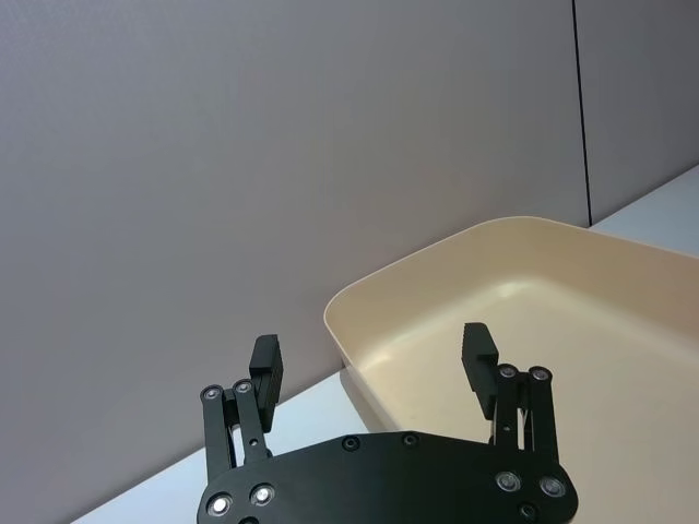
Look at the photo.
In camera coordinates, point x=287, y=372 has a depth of 410 mm.
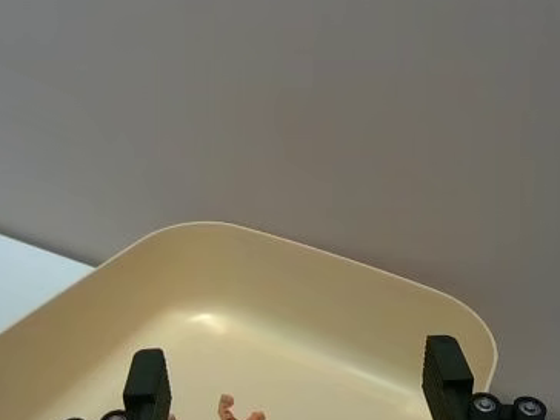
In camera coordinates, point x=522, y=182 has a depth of 347 mm.
